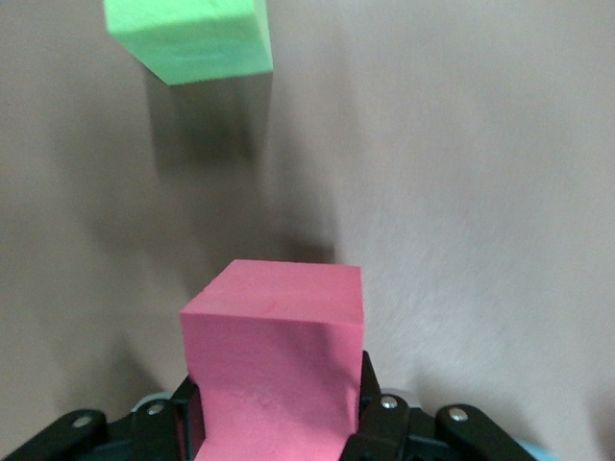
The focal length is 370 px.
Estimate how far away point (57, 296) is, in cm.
21.0
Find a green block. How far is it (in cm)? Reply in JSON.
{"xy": [188, 40], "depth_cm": 16.3}
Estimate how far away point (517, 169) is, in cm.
20.1
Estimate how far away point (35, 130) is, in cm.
20.9
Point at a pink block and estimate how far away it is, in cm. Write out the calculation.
Position in the image: (274, 328)
Endpoints: (186, 360), (360, 360)
Span in pixels = 360 - 186 = 174 px
Physical span ~ 5.5 cm
Distance = focal length * physical span / span in pixels = 370 * 5.5 / 174 = 11.7 cm
